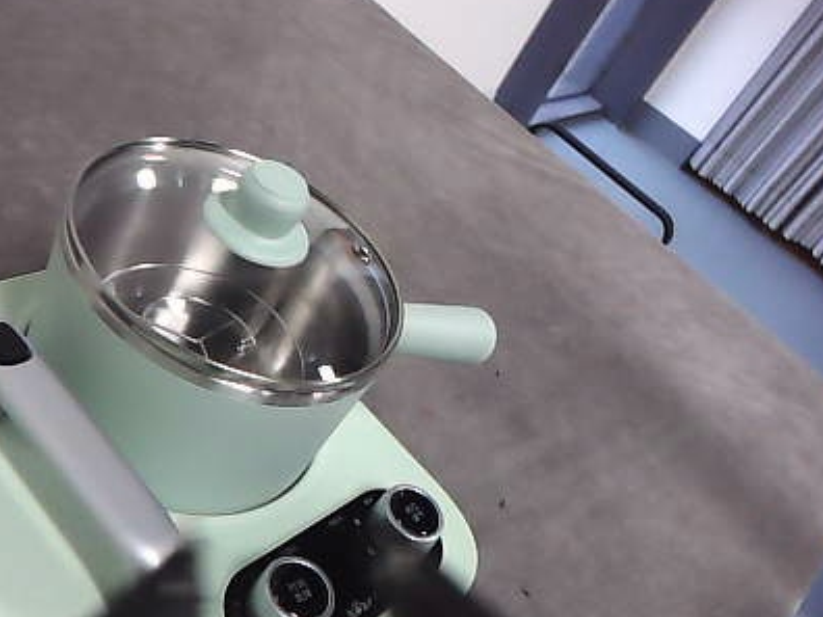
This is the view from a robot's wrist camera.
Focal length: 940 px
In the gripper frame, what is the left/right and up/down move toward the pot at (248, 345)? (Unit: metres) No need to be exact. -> left by 0.02 m, down by 0.08 m
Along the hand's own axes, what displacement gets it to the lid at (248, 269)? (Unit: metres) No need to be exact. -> left by 0.02 m, down by 0.05 m, forward by 0.30 m
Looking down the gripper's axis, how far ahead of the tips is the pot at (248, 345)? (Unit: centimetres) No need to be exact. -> 29 cm
